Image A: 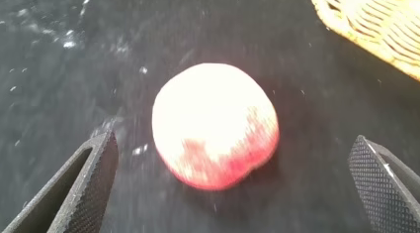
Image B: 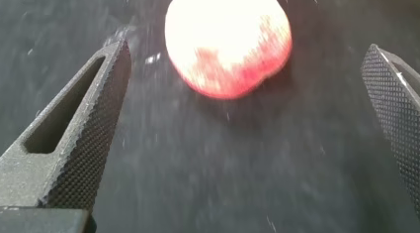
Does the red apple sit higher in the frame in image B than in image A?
yes
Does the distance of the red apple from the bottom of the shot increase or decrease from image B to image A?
decrease
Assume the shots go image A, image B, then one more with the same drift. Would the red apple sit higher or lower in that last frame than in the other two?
higher
